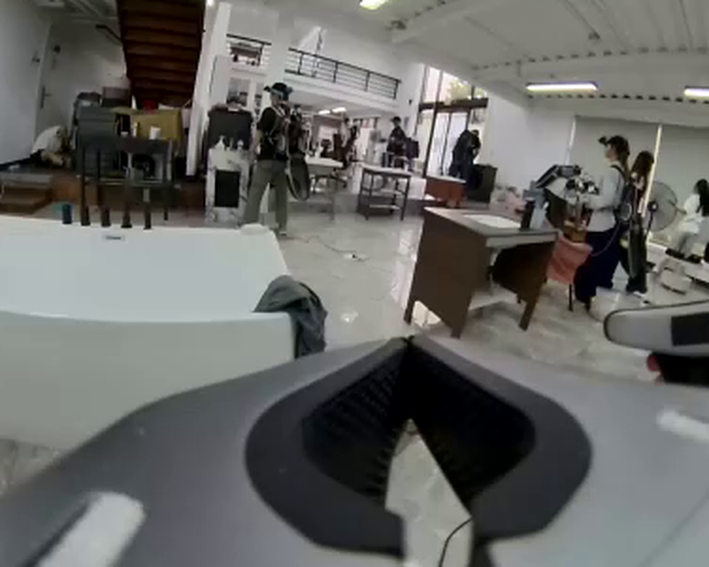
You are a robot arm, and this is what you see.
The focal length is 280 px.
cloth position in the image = (295, 313)
